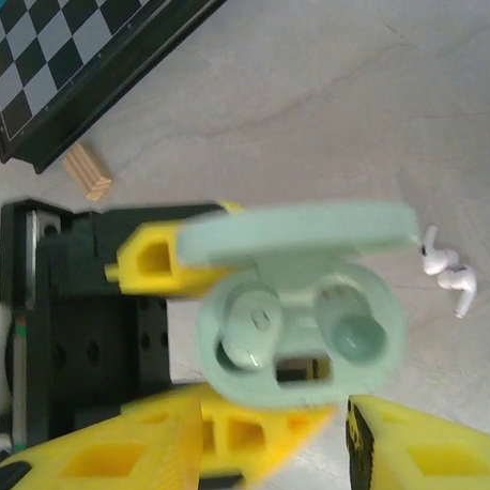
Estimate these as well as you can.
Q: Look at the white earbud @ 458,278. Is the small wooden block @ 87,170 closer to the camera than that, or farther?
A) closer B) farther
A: B)
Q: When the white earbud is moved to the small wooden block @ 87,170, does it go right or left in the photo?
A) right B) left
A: B)
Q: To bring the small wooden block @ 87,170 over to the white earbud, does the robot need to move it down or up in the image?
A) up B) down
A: B)
